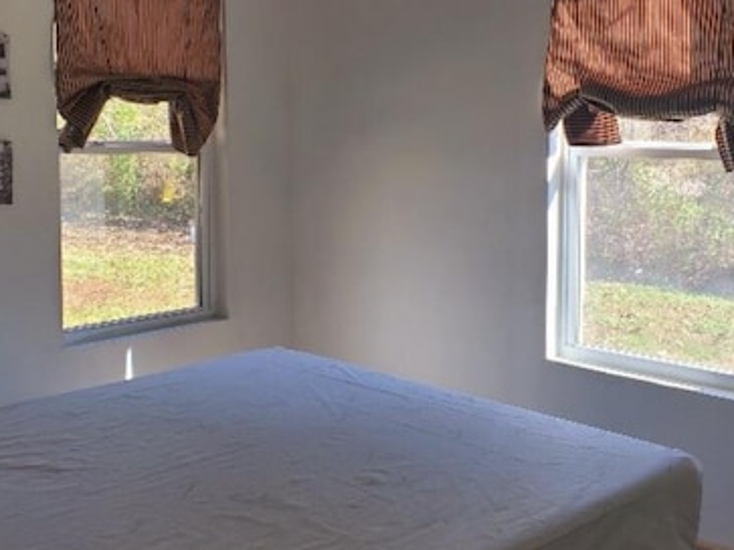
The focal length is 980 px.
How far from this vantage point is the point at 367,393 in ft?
9.48

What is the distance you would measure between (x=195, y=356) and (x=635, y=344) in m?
1.76

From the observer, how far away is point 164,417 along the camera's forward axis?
104 inches

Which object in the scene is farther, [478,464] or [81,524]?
[478,464]

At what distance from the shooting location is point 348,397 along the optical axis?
2.85 m

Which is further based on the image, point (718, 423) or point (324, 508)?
point (718, 423)

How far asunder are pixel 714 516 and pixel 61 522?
2.23 m

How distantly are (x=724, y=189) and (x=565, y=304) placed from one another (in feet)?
2.31

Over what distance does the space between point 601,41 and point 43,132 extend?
2001mm

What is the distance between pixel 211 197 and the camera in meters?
4.18

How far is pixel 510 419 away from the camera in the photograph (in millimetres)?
2675

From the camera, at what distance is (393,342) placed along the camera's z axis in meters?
4.13

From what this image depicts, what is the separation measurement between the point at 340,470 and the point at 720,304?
164 cm

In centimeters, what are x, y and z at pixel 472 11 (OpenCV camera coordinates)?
(40, -100, 371)

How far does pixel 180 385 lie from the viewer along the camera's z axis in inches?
115

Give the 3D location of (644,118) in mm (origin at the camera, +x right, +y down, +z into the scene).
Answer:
(905, -517, 3282)

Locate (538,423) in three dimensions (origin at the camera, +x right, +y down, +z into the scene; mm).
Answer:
(447, 387, 2648)

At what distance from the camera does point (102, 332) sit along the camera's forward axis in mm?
3854

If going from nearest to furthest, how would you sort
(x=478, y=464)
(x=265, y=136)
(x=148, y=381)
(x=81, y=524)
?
(x=81, y=524) → (x=478, y=464) → (x=148, y=381) → (x=265, y=136)

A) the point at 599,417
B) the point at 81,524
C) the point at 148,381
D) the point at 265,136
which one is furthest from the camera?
the point at 265,136

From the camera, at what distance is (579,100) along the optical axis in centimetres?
341

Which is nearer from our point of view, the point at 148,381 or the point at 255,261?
the point at 148,381

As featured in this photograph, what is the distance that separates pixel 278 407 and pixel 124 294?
1436 mm
